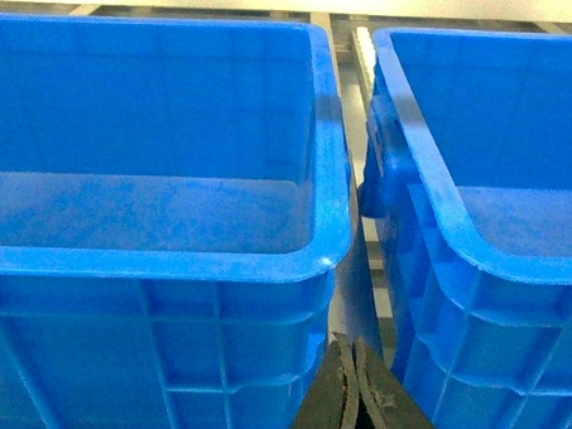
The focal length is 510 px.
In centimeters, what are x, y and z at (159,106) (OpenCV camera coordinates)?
(-11.8, -10.0, 48.6)

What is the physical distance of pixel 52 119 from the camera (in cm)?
49.9

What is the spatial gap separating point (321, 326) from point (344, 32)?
88.2cm

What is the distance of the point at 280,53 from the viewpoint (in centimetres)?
45.0

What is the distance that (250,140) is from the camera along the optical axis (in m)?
0.50

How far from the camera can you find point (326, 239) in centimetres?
20.5

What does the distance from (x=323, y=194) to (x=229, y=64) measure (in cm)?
26.7

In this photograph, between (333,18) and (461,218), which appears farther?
(333,18)

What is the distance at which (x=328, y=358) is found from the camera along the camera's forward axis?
0.09 metres

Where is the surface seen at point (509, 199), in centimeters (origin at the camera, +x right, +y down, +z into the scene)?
(23.0, -1.5, 51.7)

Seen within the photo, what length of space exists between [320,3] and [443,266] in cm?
92.2

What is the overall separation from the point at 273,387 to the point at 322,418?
17.7cm

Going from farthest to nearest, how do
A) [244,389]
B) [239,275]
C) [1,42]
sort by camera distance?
[1,42] → [244,389] → [239,275]

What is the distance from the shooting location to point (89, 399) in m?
0.25

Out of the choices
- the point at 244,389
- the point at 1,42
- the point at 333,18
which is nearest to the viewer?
the point at 244,389

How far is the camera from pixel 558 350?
0.716ft

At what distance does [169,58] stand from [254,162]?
125 mm

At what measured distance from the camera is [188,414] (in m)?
0.26

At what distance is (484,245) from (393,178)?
0.314 ft

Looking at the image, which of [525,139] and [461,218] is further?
[525,139]

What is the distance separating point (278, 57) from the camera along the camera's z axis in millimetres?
451

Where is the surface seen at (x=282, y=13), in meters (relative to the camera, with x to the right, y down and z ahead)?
(-0.007, -0.401, 1.038)

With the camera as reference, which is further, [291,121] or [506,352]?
[291,121]
